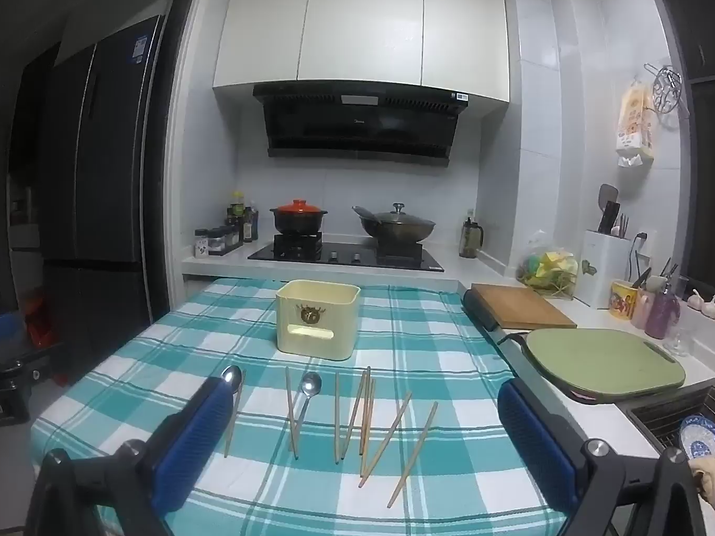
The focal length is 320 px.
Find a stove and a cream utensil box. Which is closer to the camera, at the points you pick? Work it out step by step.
Stove: at (286, 248), depth ≈ 129.4 cm
Cream utensil box: at (315, 312), depth ≈ 61.2 cm
Depths: 61.2 < 129.4
Closer: cream utensil box
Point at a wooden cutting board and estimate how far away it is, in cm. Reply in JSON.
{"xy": [515, 308], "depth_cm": 76.2}
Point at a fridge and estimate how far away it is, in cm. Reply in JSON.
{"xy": [91, 265], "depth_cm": 103.4}
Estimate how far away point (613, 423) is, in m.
0.34
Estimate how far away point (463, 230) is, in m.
1.51
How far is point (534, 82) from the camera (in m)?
0.94
